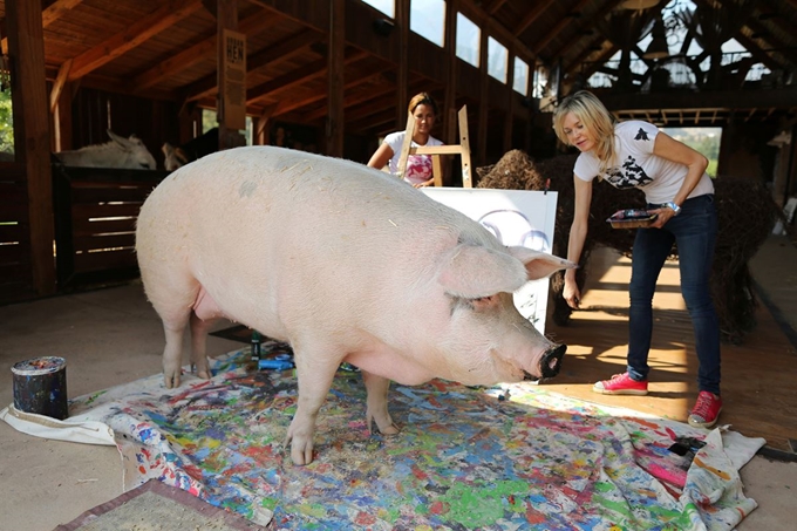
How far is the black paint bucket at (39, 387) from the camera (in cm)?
237.7
